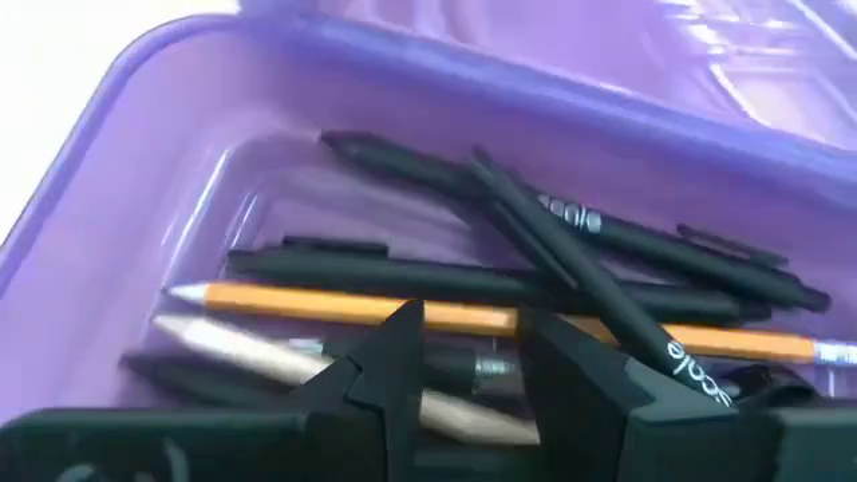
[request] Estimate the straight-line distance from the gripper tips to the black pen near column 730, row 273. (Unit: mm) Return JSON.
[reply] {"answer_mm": 72}
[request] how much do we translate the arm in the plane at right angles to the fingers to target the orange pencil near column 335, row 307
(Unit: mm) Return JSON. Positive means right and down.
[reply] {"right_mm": -35, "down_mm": -1}
